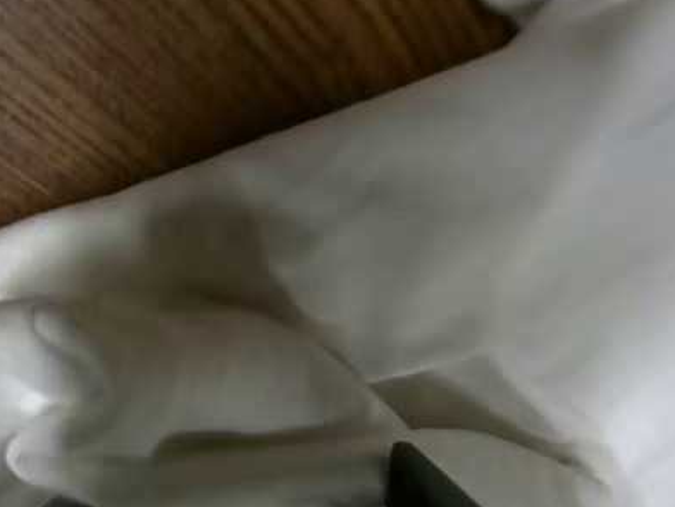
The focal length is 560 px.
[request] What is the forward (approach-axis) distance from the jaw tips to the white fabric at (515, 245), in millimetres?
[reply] 30
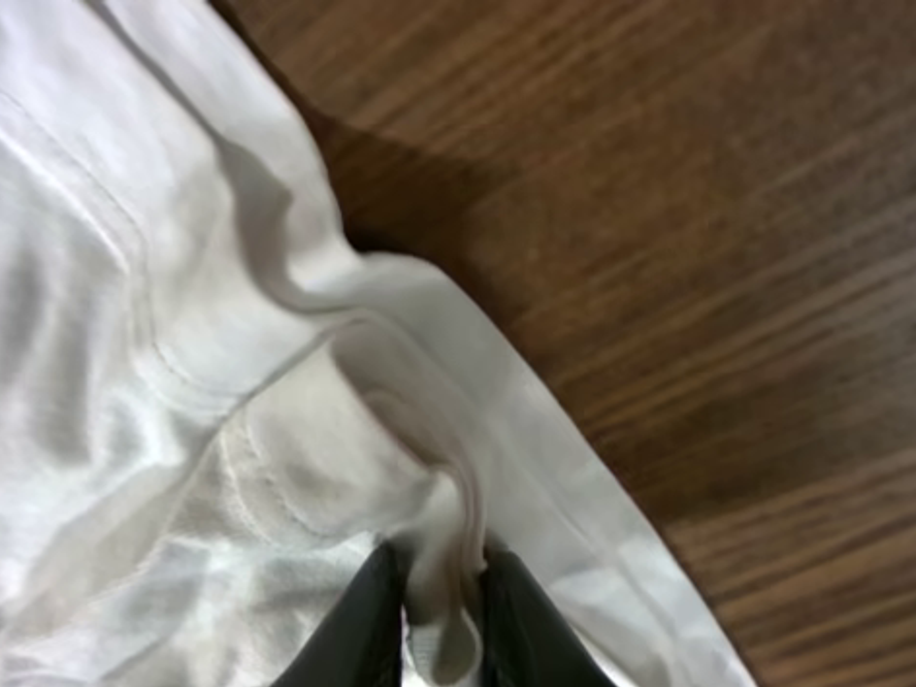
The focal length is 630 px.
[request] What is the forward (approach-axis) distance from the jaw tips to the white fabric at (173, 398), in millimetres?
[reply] 15
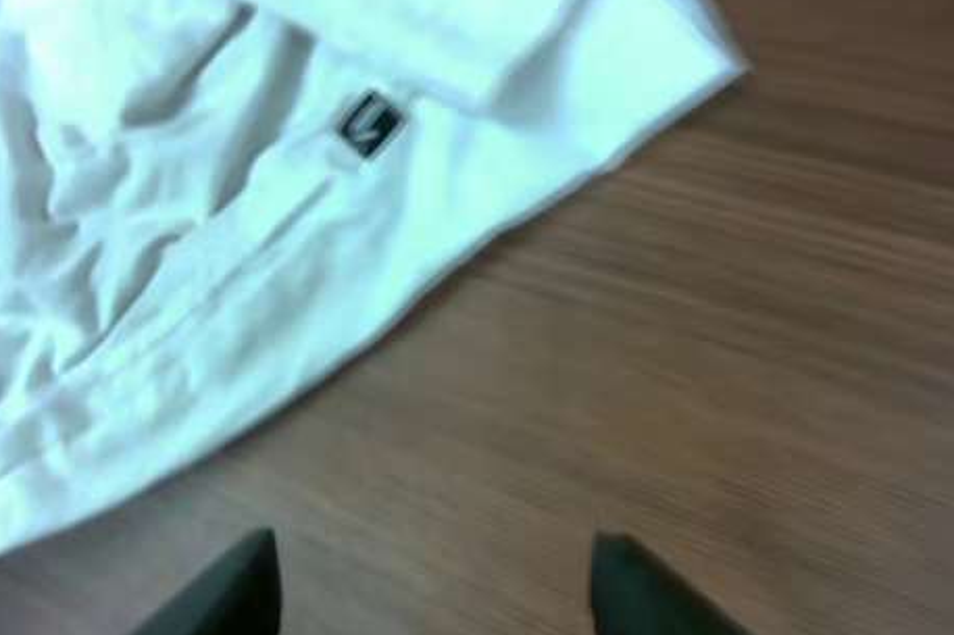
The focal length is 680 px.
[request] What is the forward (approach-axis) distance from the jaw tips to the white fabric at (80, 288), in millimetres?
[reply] 164
